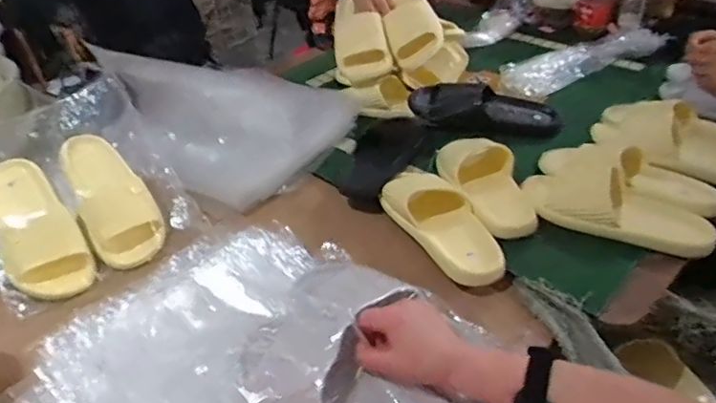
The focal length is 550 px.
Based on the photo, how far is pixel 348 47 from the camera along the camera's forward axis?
1190 mm

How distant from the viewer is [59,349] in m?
0.631

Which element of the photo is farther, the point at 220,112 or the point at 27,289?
the point at 220,112

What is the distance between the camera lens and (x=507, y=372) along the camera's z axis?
0.538 m

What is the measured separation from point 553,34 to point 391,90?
65.0cm

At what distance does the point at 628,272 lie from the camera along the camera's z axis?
2.513 feet

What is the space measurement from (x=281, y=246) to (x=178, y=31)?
3.025ft

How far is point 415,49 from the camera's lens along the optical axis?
45.74 inches

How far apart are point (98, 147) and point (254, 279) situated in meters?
0.396

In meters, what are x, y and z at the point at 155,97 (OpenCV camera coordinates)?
(-0.380, -0.195, 1.031)

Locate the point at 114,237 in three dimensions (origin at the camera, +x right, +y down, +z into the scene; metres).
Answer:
(-0.358, 0.053, 0.808)

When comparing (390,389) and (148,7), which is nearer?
(390,389)

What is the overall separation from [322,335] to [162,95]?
0.642 m

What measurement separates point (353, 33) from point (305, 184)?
1.343ft

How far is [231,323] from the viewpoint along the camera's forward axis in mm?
686

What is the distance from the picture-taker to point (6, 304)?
753 millimetres

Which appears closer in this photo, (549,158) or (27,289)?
(27,289)

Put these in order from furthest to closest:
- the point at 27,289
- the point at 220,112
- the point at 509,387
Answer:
the point at 220,112, the point at 27,289, the point at 509,387

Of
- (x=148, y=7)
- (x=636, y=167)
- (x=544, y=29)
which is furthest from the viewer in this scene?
(x=544, y=29)

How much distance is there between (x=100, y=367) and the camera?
2.060ft

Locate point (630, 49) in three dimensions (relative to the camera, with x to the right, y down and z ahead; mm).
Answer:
(664, -372, 1318)

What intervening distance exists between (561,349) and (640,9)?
1.166 m

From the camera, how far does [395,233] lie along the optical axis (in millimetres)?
863
